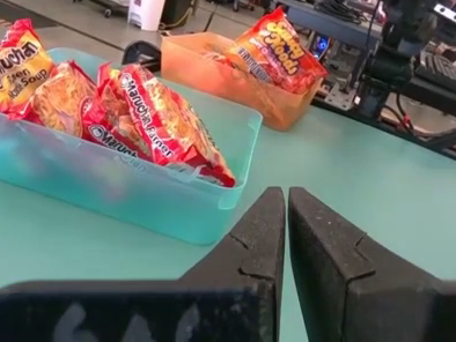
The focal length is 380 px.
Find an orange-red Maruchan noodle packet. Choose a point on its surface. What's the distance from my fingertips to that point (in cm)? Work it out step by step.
Where the fingertips would meet: at (286, 203), depth ≈ 11.0 cm
Orange-red Maruchan noodle packet: at (267, 53), depth ≈ 57.0 cm
Forward = object depth − fingertip depth = 57.0 − 11.0 = 46.0 cm
Right of the fingertips ≈ 1.4 cm
Down from the fingertips ≈ -14.7 cm
Total distance = √(forward² + right² + down²) = √(46.0² + 1.4² + (-14.7)²) = 48.3 cm
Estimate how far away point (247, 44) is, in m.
0.58
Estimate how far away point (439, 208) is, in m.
0.51
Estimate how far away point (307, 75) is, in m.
0.60
